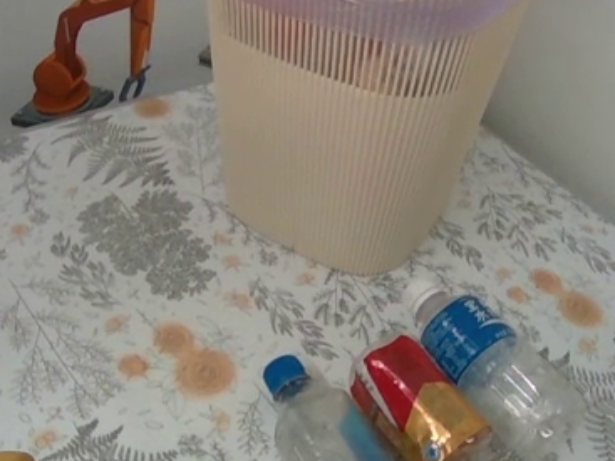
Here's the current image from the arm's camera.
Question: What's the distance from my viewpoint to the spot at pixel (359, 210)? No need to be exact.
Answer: 547 millimeters

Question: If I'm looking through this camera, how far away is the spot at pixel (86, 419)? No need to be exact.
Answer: 477 millimeters

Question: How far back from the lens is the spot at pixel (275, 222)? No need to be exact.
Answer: 604 millimeters

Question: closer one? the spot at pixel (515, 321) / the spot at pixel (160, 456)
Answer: the spot at pixel (160, 456)

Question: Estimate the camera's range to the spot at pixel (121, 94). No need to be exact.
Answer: 850 millimeters

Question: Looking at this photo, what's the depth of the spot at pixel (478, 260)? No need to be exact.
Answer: 631 millimeters

